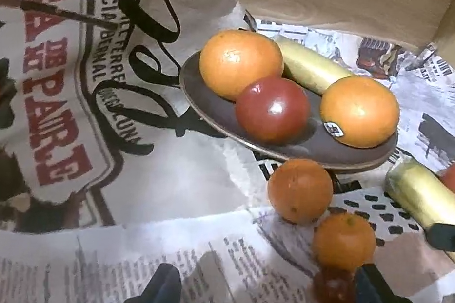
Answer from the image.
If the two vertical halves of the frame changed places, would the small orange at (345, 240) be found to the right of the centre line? no
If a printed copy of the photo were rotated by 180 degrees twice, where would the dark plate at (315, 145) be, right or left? right
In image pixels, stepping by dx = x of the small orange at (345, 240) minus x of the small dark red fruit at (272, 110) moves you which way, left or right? right
